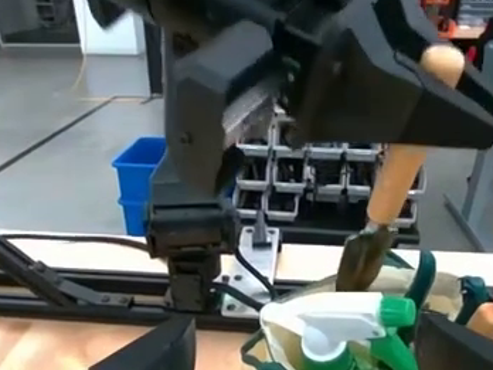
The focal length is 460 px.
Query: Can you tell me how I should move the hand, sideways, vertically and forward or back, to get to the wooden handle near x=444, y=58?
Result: For the tool tip to get to the wooden handle near x=444, y=58, move it 64 millimeters to the right, 65 millimeters up and 104 millimeters forward.
